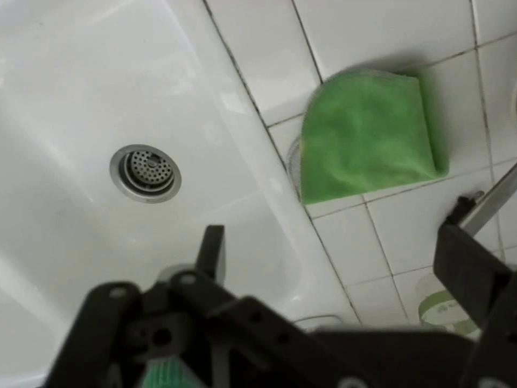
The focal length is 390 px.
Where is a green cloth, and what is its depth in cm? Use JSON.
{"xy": [370, 137], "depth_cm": 31.3}
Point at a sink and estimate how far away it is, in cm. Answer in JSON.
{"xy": [235, 107], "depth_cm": 32.5}
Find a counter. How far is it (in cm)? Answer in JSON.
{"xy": [262, 60], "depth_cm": 30.2}
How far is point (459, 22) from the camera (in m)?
0.28
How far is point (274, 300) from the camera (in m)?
0.50
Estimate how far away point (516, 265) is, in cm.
41.5
